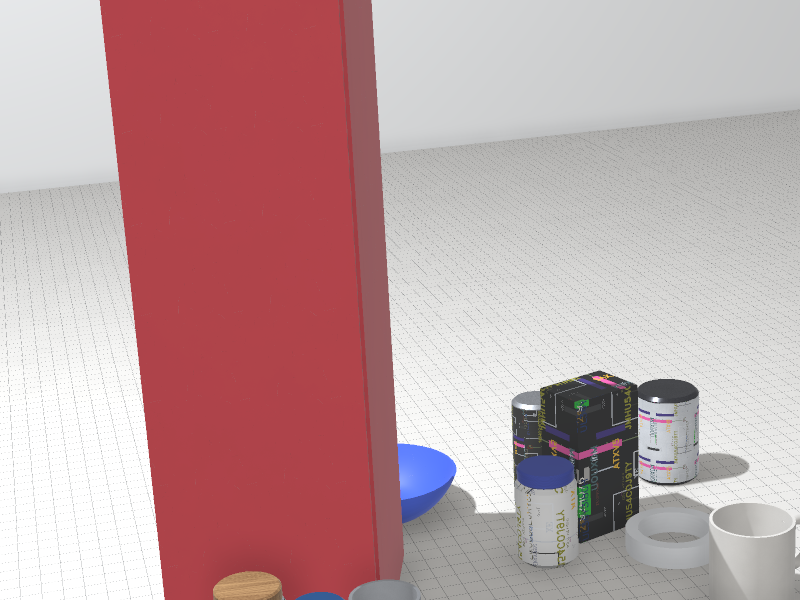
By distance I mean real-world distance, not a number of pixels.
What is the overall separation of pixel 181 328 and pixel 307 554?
0.808ft

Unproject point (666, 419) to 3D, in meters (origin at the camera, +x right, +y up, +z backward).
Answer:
(0.310, -0.139, -1.846)

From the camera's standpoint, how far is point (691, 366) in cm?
226.2

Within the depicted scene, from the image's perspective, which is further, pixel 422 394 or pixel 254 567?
pixel 422 394

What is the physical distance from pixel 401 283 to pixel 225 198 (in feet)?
4.450

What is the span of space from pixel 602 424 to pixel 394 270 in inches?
44.83

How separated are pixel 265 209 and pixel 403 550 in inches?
19.88

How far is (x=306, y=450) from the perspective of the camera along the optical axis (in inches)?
57.41

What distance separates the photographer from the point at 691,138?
3.766m

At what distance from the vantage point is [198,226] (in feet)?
4.602

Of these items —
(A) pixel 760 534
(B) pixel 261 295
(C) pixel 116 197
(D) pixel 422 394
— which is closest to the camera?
(B) pixel 261 295

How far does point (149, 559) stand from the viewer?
1.762 meters

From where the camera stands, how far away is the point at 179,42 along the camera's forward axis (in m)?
1.355

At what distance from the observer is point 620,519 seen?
5.796 ft

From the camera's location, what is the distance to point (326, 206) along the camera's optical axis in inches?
54.64

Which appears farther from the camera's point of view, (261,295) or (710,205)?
(710,205)

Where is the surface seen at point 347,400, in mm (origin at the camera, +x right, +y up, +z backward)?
(-48, -91, -1440)
